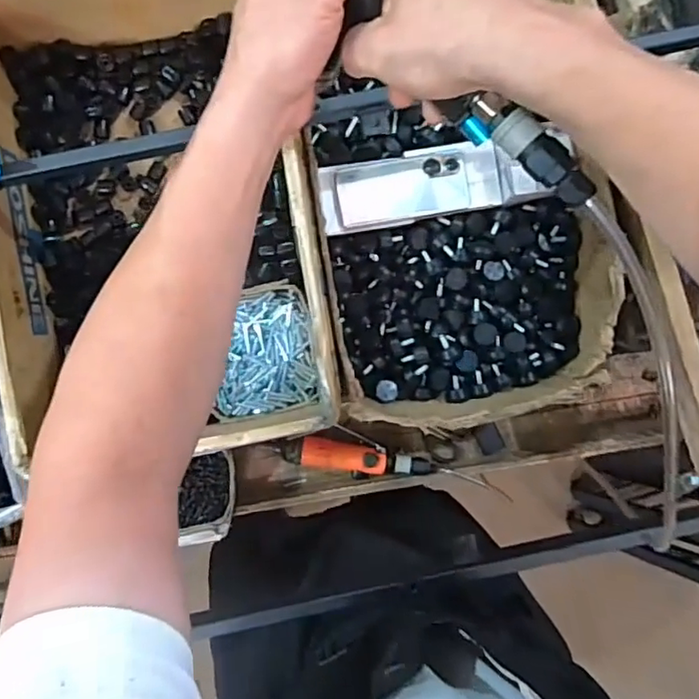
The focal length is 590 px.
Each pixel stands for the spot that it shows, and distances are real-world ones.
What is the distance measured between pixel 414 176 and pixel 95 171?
0.415m

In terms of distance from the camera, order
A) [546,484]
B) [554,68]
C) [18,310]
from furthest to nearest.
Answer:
1. [546,484]
2. [18,310]
3. [554,68]

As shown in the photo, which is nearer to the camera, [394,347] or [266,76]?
[266,76]

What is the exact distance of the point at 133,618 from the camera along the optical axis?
260 mm

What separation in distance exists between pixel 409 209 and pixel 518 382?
25.2 centimetres

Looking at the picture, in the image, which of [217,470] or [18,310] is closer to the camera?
[18,310]

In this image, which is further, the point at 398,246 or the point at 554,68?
the point at 398,246

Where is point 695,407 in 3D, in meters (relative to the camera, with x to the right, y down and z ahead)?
(0.377, 0.062, 0.698)

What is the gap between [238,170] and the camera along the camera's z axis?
0.347m

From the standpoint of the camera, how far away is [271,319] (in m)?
0.716

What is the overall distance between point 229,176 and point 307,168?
31.6 centimetres

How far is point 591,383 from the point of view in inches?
27.18

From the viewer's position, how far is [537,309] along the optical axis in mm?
768

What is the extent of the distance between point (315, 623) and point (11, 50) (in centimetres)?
76.3

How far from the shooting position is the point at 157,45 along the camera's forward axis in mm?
724

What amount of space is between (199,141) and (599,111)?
8.43 inches

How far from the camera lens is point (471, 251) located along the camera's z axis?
0.748 meters

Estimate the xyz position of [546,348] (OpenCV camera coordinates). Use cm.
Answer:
(24.2, -0.3, 76.4)

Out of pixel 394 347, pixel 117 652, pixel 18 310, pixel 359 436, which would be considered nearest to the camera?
pixel 117 652

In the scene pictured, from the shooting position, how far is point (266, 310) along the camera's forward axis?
2.360 ft

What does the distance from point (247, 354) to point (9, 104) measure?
0.428m

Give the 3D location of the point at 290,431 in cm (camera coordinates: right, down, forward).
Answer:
(-6.5, 8.6, 62.5)

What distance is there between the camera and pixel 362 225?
28.29 inches
